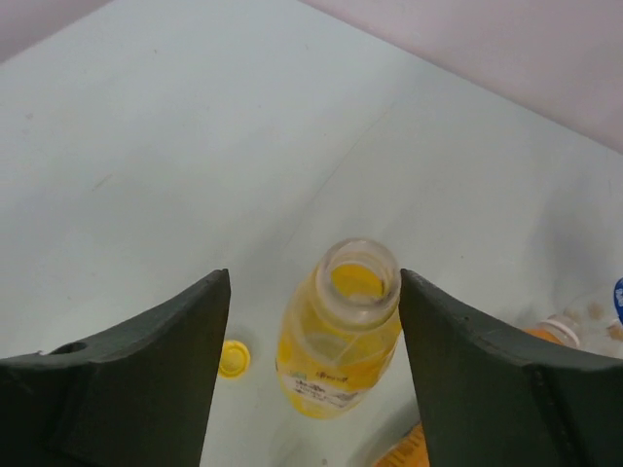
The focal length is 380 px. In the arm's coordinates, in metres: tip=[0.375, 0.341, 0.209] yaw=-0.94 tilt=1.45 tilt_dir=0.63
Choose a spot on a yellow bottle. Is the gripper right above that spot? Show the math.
Yellow bottle: at (340, 341)
Where the gripper would land: (311, 379)
Offset right in the picture ≈ 0.010 m
Offset up in the picture ≈ -0.025 m, after correcting for the viewing angle (in raw pixels, the point is above the landing spot)
Picture right, in the arm's axes = (cos(yaw), sin(yaw)) = (cos(-0.94), sin(-0.94)) = (0.590, -0.808)
Picture up, in the arm's axes = (-sin(yaw), cos(yaw)) = (0.808, 0.590)
Move = offset right * picture right + offset up * picture up = 0.010 * (0.590, -0.808) + (-0.025) * (0.808, 0.590) = (-0.014, -0.023) m
Target = tip + move = (0.375, 0.341) + (-0.014, -0.023) = (0.361, 0.318) m
Distance to move = sqrt((-0.014)^2 + (-0.023)^2) = 0.027 m
Lined up (within 0.02 m)? 0.027 >= 0.02, so no
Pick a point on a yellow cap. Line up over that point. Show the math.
Yellow cap: at (232, 358)
Where the gripper would land: (311, 379)
Offset right in the picture ≈ -0.065 m
Offset up in the picture ≈ 0.016 m
Picture right, in the arm's axes = (cos(yaw), sin(yaw)) = (cos(-0.94), sin(-0.94)) = (0.590, -0.808)
Picture up, in the arm's axes = (-sin(yaw), cos(yaw)) = (0.808, 0.590)
Move = offset right * picture right + offset up * picture up = -0.065 * (0.590, -0.808) + 0.016 * (0.808, 0.590) = (-0.025, 0.062) m
Target = tip + move = (0.375, 0.341) + (-0.025, 0.062) = (0.350, 0.403) m
Distance to move = sqrt((-0.025)^2 + 0.062^2) = 0.067 m
Lined up to begin with (within 0.02 m)? 0.067 >= 0.02, so no
